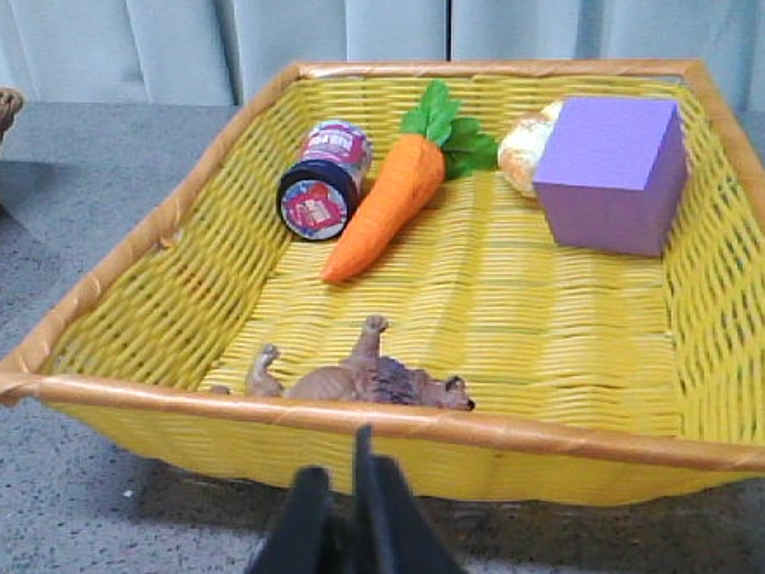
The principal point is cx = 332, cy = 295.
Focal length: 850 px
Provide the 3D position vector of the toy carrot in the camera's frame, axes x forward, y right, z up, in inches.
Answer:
(21.7, 2.7, 3.8)
